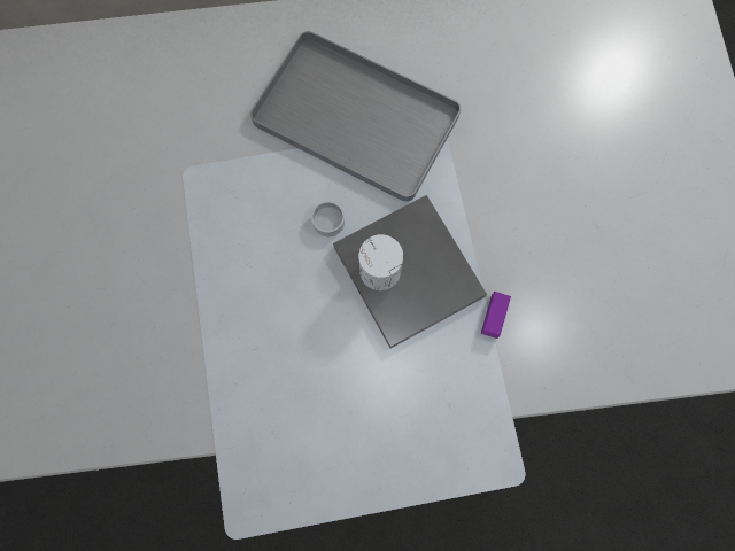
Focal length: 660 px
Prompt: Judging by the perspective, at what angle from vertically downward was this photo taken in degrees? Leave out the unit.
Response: 14

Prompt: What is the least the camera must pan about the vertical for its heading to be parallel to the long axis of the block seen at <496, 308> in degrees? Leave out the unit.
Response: 19

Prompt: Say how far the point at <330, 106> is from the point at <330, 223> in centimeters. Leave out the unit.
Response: 13.8

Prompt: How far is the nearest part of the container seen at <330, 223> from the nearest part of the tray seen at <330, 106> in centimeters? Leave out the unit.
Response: 4.1

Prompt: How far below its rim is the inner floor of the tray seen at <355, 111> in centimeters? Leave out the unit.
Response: 1.3

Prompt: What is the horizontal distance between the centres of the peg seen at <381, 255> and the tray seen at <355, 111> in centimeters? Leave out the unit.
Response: 18.1

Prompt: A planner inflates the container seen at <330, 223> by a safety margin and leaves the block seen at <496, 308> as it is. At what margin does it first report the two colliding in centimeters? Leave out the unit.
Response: 16.9

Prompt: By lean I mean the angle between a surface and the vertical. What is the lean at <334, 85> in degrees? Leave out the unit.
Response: 90

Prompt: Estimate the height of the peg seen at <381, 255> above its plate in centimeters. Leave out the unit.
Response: 5.5

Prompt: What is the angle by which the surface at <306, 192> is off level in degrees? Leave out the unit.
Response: 0

